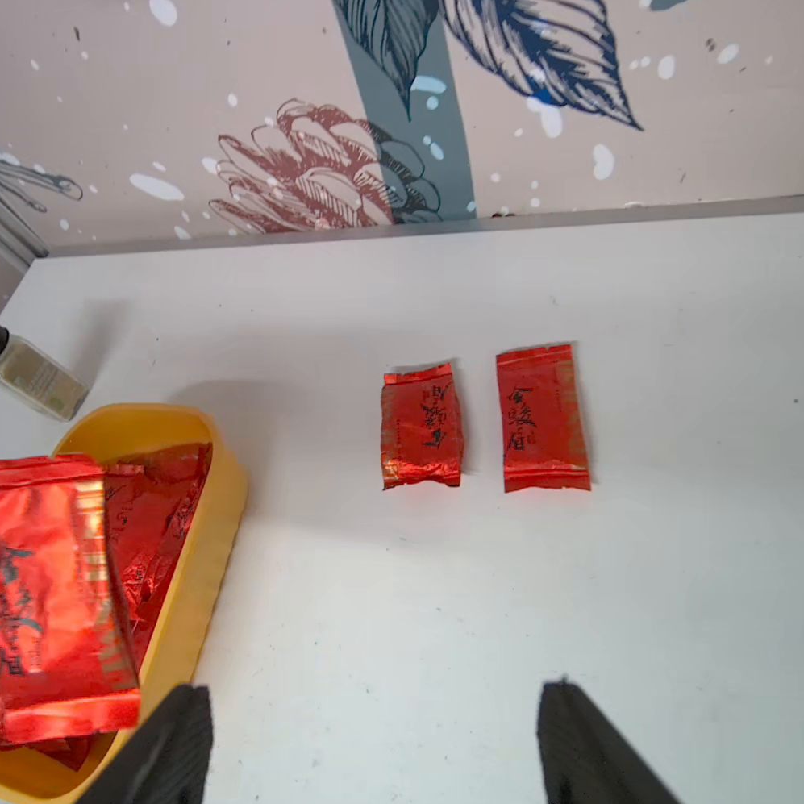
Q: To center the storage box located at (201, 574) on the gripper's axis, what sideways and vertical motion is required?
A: Left by 5 in, down by 7 in.
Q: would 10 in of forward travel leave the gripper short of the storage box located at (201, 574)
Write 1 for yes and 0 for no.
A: 0
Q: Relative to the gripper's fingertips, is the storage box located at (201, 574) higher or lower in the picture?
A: Higher.
